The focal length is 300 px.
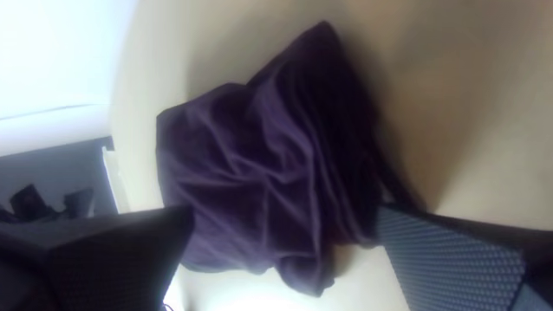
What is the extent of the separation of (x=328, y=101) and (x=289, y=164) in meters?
0.036

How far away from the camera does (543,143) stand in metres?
0.092

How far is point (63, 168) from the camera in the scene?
4.966ft

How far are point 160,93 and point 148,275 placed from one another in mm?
388

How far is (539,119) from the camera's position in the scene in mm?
91

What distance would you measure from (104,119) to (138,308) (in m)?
1.688

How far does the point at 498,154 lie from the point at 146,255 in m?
0.146

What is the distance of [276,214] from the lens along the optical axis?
160 mm

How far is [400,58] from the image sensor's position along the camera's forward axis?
0.140 meters

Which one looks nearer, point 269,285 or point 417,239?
point 417,239

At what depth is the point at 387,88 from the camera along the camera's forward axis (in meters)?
0.151

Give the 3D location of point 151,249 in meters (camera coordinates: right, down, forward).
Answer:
(-0.036, 0.027, 0.077)

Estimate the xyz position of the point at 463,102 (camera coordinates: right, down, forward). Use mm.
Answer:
(89, -24, 120)

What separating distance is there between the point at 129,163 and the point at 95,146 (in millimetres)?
1261

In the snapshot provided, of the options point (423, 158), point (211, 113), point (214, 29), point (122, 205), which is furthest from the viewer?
point (122, 205)

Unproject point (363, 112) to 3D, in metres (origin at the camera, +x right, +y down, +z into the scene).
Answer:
(0.046, -0.023, 0.152)

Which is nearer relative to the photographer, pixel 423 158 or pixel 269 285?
pixel 423 158

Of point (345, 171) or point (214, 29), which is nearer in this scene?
point (345, 171)

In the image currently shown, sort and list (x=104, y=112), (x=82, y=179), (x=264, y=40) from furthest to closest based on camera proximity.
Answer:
(x=82, y=179), (x=104, y=112), (x=264, y=40)

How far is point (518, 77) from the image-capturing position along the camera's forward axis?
9.5 cm

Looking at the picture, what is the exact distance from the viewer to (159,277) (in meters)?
0.082

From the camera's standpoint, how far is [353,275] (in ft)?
0.652

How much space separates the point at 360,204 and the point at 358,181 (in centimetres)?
1.1
